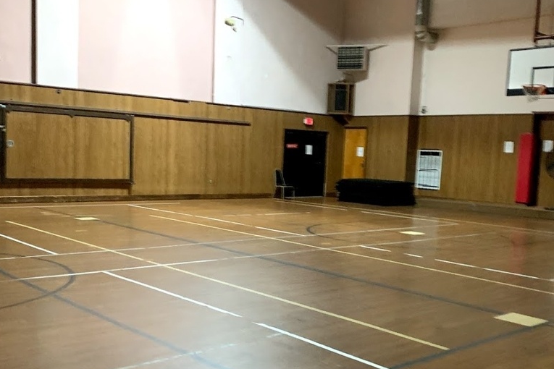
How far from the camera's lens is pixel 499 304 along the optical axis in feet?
14.4

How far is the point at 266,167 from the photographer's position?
13935 mm

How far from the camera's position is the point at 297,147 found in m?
14.6

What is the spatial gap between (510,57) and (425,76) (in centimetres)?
249

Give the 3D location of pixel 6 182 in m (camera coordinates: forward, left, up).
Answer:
(10.29, 4.46, 0.02)

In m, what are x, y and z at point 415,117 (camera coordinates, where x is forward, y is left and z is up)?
(14.10, -3.16, 1.53)

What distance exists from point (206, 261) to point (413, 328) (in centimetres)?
242

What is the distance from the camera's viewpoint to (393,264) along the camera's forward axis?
5849 millimetres

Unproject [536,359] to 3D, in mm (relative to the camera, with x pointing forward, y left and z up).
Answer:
(3207, -1380, -931)

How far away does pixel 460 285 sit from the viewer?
4.99 m

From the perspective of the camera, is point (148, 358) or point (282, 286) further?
point (282, 286)

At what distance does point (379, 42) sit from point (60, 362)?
41.9 feet

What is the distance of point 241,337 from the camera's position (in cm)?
341

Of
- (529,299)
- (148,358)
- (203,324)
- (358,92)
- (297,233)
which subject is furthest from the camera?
(358,92)

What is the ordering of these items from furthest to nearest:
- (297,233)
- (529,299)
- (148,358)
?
(297,233), (529,299), (148,358)

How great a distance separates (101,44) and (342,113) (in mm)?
6037

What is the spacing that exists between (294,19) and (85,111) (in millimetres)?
5536

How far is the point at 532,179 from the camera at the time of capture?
12115 mm

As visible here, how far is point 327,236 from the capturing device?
766cm

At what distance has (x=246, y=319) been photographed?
12.4 feet

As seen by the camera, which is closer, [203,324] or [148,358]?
[148,358]

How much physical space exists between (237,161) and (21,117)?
4.60 metres
